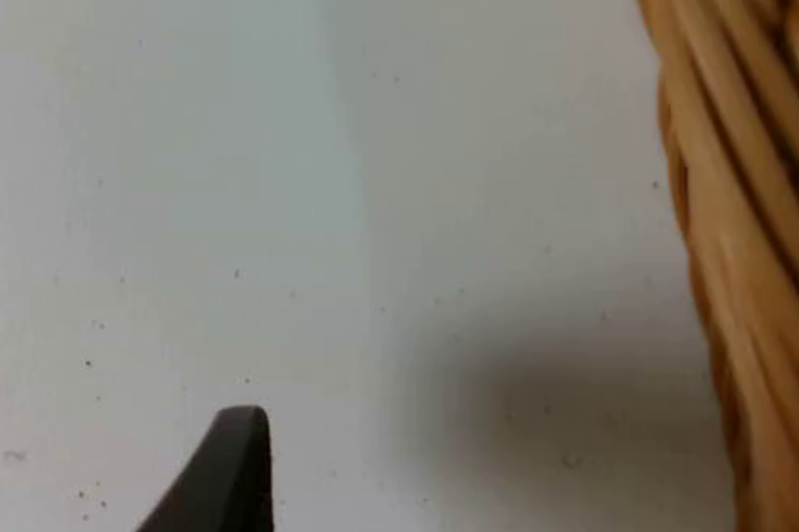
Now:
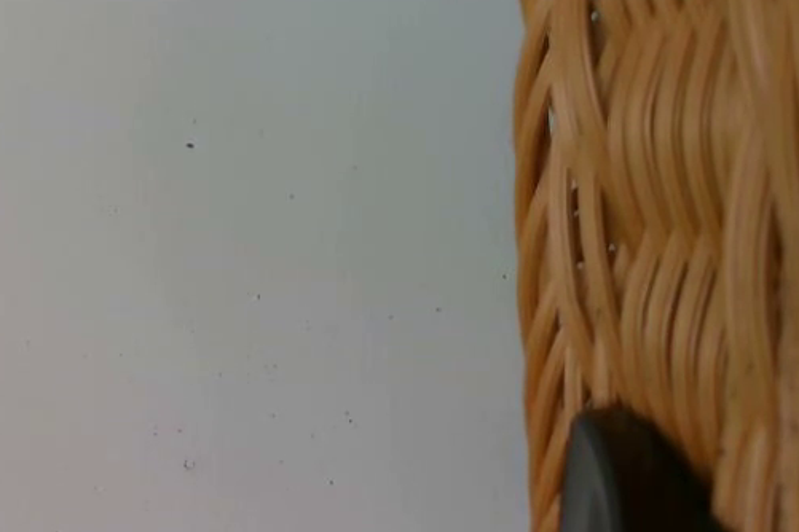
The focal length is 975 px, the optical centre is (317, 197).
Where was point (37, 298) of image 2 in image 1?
[306, 219]
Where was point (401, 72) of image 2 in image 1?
out of view
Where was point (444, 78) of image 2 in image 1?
out of view
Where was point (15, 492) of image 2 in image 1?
[314, 515]
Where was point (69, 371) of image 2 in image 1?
[370, 328]
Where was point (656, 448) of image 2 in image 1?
on the gripper
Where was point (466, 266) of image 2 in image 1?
out of view
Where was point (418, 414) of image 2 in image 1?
out of view
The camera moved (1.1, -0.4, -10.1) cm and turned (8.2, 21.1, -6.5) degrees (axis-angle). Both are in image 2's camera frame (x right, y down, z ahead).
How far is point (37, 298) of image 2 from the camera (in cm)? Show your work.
Same point in image 1: (306, 219)
Lens distortion: small
Without the rotation = (306, 219) rotated by (-8.2, -21.1, 6.5) degrees = (-86, 345)
Parallax in x = -86 − 37 = -123 px
Pixels from centre = -86 − 317 = -403 px
Depth = (focal length × move right − pixels from centre × move ahead) / parallax = (975 × 1.1 − (-403) × (-10.1)) / (-123) = (1072.5 − 4070.3) / (-123) = -2997.8 / (-123) = 24.4 cm
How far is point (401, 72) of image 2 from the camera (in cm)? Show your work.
Same point in image 1: out of view, so can't triangulate
Depth ≈ 28.5 cm
